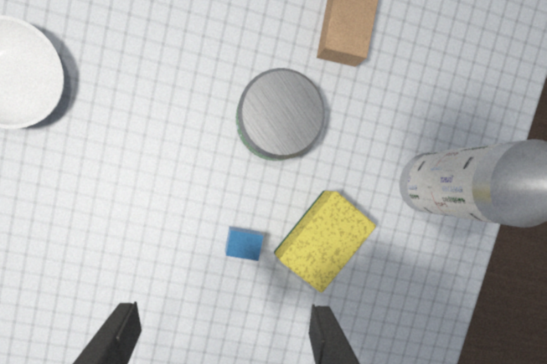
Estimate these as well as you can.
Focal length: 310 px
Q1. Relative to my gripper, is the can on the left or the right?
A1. Right.

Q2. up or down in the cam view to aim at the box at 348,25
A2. Up.

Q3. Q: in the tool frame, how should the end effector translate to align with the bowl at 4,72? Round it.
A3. Left 0.22 metres / up 0.10 metres.

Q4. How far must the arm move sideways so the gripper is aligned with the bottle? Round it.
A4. Right 0.19 metres.

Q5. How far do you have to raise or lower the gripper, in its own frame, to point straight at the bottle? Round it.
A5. Up 0.02 metres.

